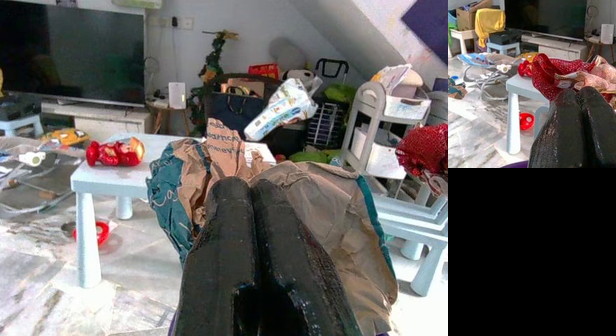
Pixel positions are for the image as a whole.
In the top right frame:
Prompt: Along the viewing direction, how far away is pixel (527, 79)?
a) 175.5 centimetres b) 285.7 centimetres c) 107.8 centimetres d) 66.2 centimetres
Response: c

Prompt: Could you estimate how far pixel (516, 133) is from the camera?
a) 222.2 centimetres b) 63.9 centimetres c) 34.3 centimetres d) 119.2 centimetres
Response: d

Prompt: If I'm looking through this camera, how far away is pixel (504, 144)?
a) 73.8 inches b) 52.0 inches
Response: b

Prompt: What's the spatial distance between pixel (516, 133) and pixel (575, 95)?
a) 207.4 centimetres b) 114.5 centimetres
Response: b

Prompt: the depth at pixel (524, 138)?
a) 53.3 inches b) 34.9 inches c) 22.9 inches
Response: a

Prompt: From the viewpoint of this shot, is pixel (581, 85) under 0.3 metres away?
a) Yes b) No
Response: a

